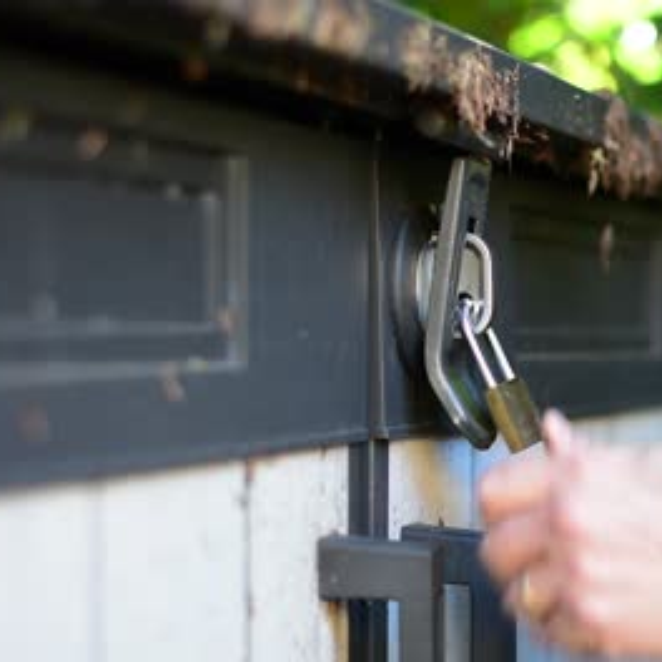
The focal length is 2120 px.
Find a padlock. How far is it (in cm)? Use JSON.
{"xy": [505, 387], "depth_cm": 89.6}
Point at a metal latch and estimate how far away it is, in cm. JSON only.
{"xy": [470, 319], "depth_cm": 91.8}
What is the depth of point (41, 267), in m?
0.70
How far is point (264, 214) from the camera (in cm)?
81.3
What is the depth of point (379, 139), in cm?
89.5
